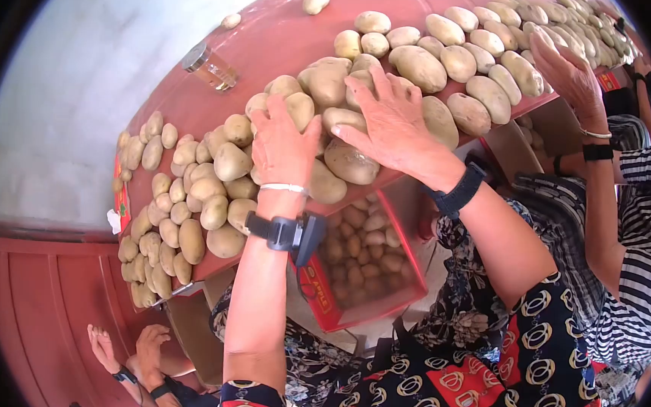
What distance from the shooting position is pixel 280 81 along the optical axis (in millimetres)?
321

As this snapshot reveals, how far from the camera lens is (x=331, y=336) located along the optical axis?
2.306 feet

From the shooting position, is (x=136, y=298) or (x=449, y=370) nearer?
(x=449, y=370)

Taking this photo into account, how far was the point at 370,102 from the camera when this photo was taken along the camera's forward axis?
25.0 cm

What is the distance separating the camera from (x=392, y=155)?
24.2 cm

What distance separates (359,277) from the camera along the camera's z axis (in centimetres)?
66.2

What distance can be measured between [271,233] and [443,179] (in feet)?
0.60

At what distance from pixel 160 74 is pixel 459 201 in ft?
3.28

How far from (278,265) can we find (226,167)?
18.5 centimetres

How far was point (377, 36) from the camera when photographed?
0.34 meters

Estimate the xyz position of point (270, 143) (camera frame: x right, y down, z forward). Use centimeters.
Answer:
(-6.2, -6.8, 25.4)

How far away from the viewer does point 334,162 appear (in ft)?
1.07

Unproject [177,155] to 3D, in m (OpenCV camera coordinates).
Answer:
(-0.308, -0.104, 0.411)

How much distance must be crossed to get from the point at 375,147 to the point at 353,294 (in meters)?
0.52

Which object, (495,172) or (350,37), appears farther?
(495,172)

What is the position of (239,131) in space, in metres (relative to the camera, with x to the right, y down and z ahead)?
(-0.144, -0.122, 0.359)

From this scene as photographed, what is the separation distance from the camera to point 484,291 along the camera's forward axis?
0.24 m

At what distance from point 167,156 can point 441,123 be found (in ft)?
2.09

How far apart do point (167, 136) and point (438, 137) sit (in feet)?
1.95

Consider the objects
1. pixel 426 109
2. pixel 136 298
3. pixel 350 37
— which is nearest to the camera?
pixel 426 109

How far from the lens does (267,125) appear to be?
0.26 meters

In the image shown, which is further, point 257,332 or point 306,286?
point 306,286

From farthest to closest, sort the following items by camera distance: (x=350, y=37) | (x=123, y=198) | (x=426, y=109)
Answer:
1. (x=123, y=198)
2. (x=350, y=37)
3. (x=426, y=109)
